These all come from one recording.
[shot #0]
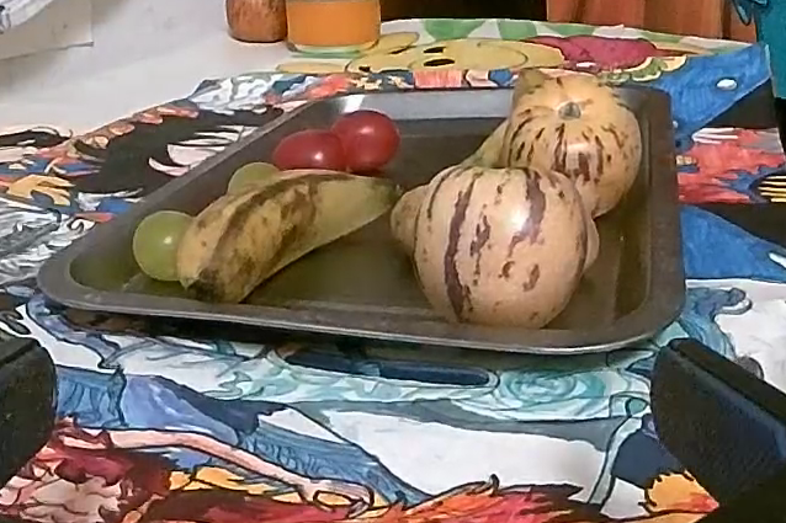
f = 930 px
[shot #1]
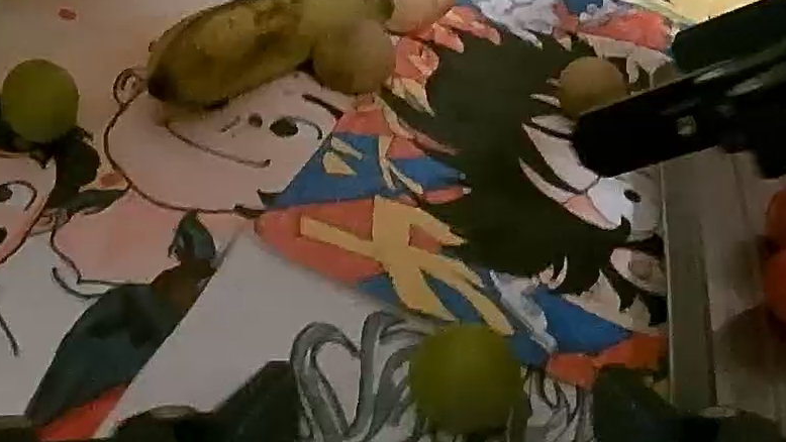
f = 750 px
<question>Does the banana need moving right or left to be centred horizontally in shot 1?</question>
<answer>Right.</answer>
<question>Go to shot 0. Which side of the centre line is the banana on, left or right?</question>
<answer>Left.</answer>
